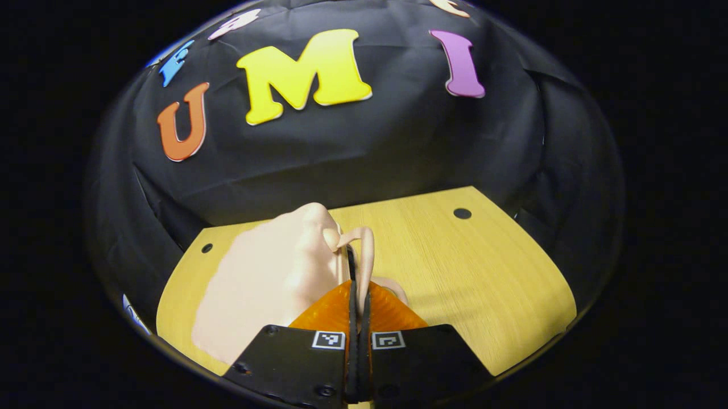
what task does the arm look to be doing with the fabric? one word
Folding
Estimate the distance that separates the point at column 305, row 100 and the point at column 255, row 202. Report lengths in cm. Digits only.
38.3
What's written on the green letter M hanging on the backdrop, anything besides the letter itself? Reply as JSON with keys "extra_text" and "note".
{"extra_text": null, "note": "The letter M is yellow, not green, and no extra writing shows on it."}
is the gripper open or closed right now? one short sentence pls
It's closed, with the fingers pinched together on the pinkish fabric.
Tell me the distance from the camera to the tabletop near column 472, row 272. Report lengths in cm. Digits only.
29.3
